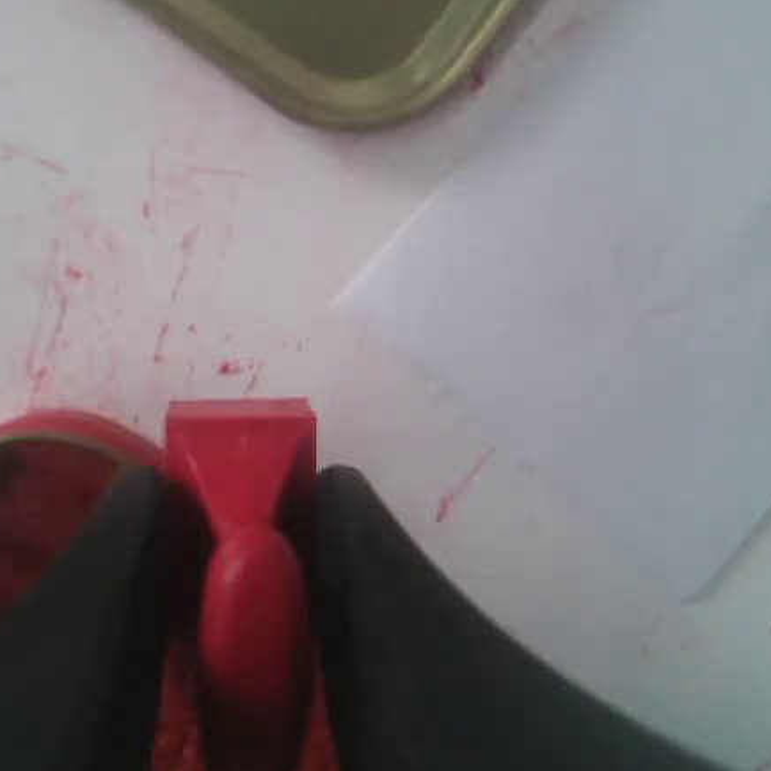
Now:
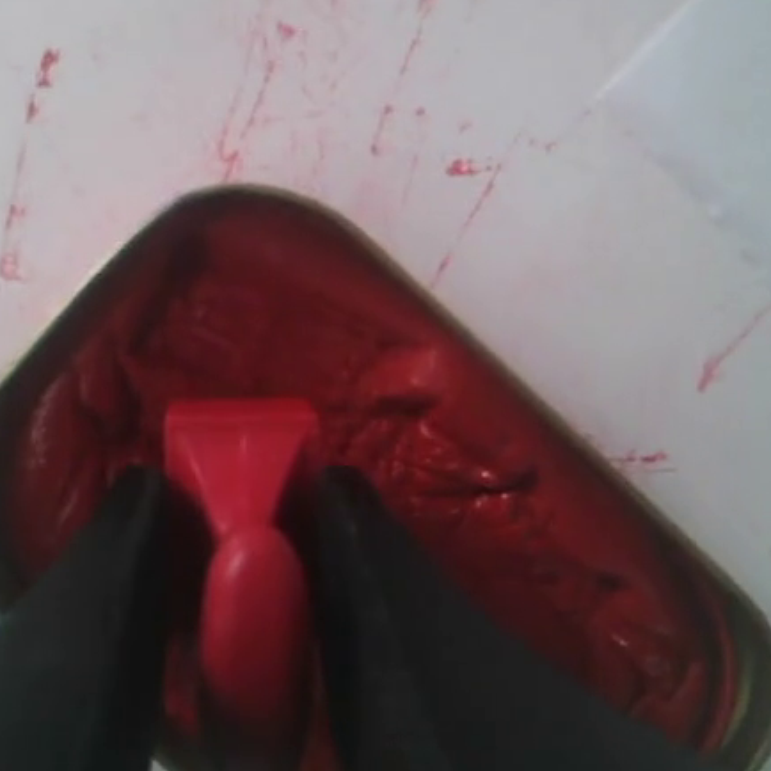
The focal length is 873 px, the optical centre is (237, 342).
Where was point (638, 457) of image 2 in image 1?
hidden
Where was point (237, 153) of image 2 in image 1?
[44, 370]
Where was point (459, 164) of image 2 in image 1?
[227, 365]
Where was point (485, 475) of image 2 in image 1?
hidden
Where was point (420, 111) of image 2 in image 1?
[191, 326]
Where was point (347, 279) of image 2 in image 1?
hidden
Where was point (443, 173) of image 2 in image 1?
[215, 372]
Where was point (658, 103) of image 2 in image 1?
[383, 308]
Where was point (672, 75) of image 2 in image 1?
[392, 285]
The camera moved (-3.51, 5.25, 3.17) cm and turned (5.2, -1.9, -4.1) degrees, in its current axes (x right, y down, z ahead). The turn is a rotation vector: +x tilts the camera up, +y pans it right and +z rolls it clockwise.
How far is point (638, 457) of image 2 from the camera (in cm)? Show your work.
Match in image 1: hidden, so can't triangulate
Depth by eye ≈ 15.6 cm
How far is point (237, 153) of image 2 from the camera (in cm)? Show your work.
Match in image 1: (44, 370)
Lens distortion: small
Corrected for the turn = (44, 370) rotated by (-5.2, 1.9, 4.1) degrees = (69, 436)
Shift in y = 436 - 153 = 283 px
Pixels from centre = 436 - 342 = 94 px
Depth = (focal length × move down - pixels from centre × move ahead) / shift = (873 × 5.25 - 94 × 3.17) / 283 = (4583.25 - 297.98) / 283 = 4285.27 / 283 = 15.1 cm
